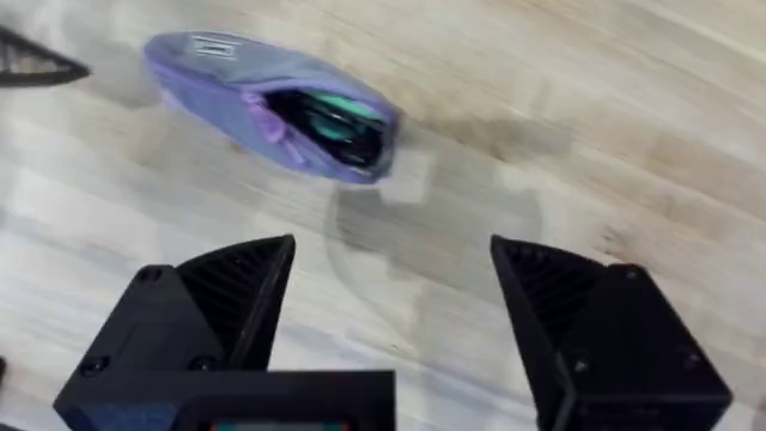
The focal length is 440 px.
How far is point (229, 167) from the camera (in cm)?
42.9
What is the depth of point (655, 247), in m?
0.443
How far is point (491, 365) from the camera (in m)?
0.458
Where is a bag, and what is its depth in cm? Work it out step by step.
Pixel: (299, 113)
Endpoints: (151, 40), (392, 157)
Apparent size = √((392 − 151)² + (157 − 40)²) = 268 px
Real size ≈ 22.9 cm
Distance = focal length × real size ÷ apparent size = 440 × 22.9 ÷ 268 = 37.6 cm
